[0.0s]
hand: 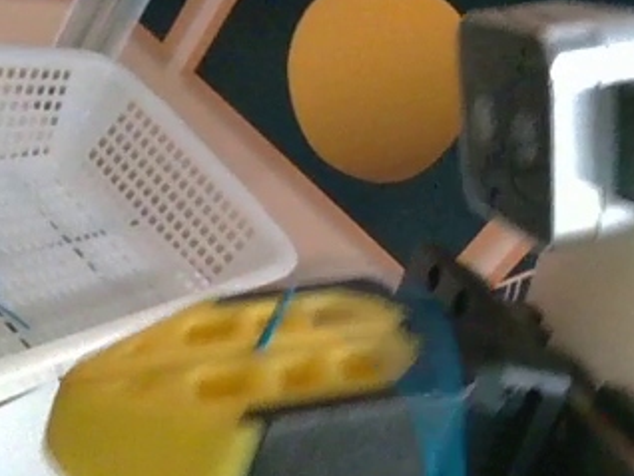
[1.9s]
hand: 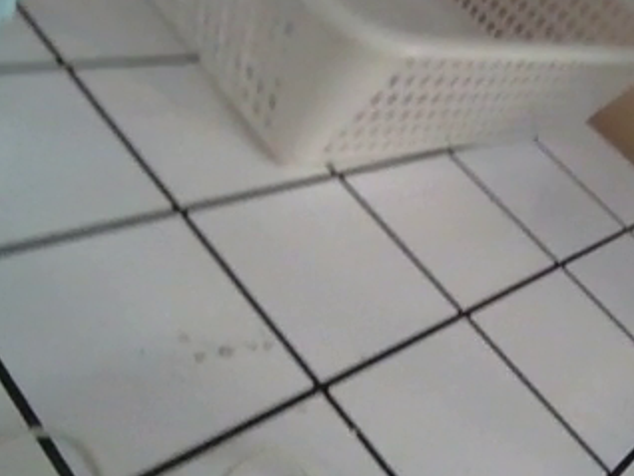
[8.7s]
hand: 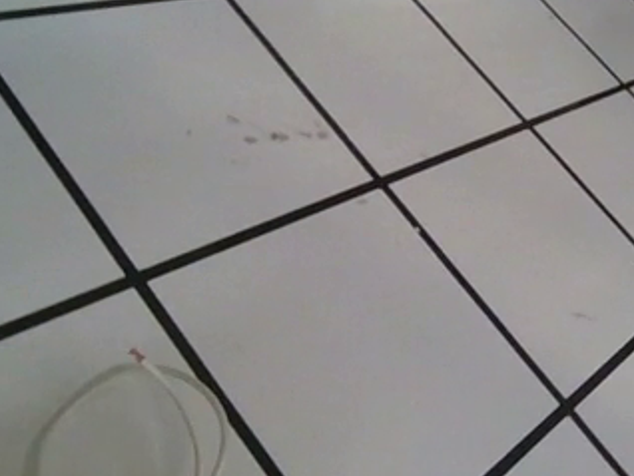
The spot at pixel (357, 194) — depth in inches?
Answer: 10.7 in
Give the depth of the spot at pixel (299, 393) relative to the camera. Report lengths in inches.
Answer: 8.5 in
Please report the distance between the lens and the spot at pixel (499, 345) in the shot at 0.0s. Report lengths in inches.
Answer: 5.9 in
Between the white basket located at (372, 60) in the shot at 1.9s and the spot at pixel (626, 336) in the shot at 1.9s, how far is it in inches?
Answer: 8.8 in
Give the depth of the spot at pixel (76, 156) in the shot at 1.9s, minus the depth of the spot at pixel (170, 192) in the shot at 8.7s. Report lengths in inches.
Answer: 4.2 in
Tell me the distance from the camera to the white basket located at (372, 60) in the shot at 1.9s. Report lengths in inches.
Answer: 12.6 in
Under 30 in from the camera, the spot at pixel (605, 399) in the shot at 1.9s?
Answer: yes
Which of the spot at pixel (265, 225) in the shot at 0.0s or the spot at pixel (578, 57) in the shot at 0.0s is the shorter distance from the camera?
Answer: the spot at pixel (578, 57) in the shot at 0.0s
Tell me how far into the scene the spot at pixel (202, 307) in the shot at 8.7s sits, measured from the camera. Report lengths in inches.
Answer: 8.7 in
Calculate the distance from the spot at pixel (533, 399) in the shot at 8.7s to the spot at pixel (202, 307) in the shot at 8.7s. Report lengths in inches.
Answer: 4.3 in
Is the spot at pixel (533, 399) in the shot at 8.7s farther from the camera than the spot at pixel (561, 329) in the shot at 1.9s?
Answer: no
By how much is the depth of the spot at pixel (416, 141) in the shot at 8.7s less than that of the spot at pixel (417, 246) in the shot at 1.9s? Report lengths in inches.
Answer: 3.9 in
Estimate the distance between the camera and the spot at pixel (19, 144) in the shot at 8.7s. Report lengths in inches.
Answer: 9.0 in
